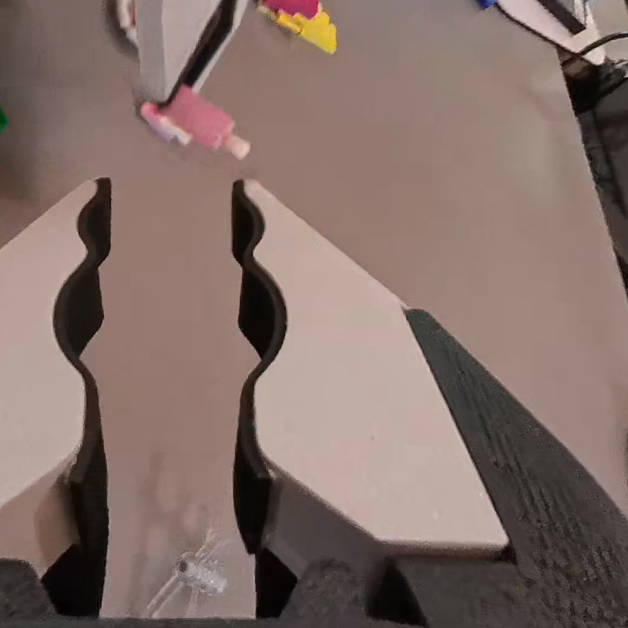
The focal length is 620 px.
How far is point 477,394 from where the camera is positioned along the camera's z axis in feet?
0.292

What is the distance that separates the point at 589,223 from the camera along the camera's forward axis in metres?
0.454

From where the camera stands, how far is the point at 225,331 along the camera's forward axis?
0.738 ft

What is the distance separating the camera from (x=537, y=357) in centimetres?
36.2

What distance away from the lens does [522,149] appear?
42.3 cm

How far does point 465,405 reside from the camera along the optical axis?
0.087 metres

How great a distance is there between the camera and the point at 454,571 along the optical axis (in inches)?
2.73

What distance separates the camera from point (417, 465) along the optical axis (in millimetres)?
78

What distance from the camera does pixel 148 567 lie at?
0.185m
